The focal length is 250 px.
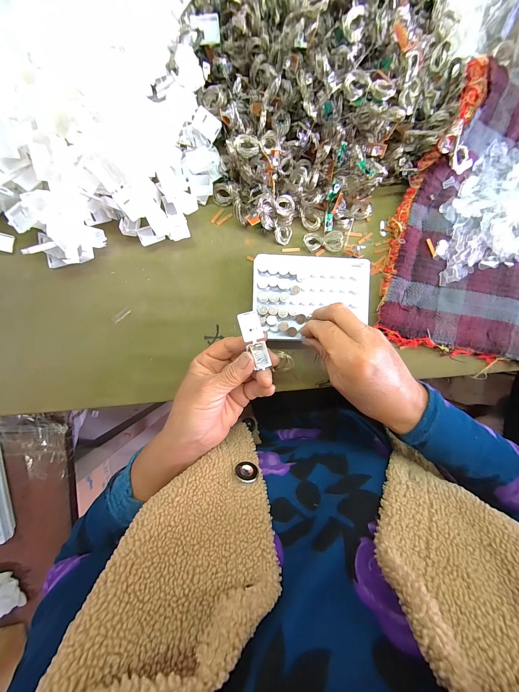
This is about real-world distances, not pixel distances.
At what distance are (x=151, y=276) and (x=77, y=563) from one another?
316 millimetres

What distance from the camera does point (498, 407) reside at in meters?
0.64

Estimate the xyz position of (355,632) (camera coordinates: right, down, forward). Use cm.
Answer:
(6.1, 18.0, 15.4)

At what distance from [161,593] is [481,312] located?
16.26 inches

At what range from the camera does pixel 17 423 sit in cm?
32.1

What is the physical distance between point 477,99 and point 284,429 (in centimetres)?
43.1

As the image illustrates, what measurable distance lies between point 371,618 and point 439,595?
47mm

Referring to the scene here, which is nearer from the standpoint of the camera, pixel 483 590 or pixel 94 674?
pixel 94 674

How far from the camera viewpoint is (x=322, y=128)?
10.07 inches

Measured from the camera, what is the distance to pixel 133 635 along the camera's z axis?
154mm

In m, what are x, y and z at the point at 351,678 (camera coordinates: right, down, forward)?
(0.052, 0.187, 0.138)

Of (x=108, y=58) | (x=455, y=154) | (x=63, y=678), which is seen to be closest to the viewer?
(x=63, y=678)

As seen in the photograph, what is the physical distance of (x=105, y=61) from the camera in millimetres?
231

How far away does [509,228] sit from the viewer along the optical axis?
28.5 cm

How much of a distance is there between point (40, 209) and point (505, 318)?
520 millimetres

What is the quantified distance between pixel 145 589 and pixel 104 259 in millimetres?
312

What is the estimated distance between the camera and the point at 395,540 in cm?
18.6

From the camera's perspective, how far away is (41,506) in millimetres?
328

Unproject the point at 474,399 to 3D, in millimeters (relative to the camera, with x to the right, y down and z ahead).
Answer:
(955, 237, 1093)

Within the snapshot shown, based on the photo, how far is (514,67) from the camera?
0.28 meters

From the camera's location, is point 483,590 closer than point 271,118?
Yes

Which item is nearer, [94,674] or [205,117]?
[94,674]

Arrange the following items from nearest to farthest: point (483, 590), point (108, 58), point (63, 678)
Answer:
point (63, 678)
point (483, 590)
point (108, 58)
